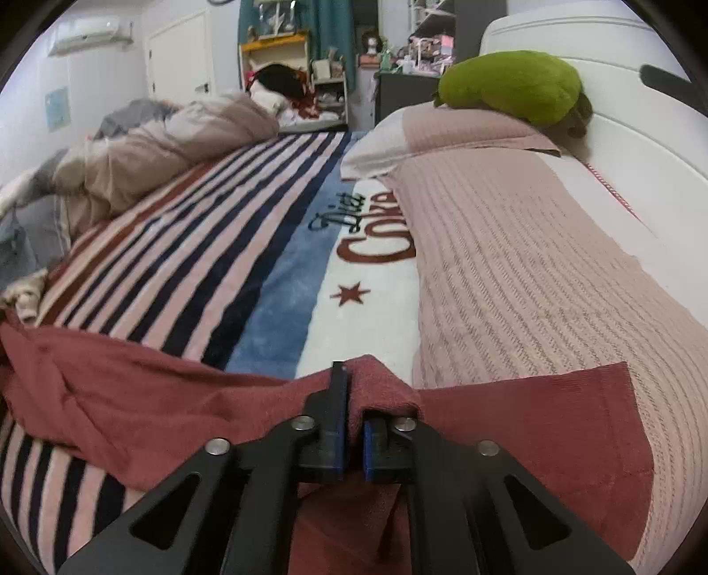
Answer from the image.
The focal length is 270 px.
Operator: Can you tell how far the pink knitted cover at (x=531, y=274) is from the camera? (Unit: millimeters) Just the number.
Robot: 189
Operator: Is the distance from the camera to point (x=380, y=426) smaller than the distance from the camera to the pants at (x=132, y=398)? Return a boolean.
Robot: true
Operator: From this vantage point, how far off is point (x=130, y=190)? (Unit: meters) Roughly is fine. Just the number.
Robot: 0.55
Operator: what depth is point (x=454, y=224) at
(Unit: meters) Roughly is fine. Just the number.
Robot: 0.26
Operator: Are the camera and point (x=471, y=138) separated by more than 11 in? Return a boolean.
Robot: true
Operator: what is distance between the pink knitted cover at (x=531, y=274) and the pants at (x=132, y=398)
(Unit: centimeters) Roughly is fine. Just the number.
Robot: 38
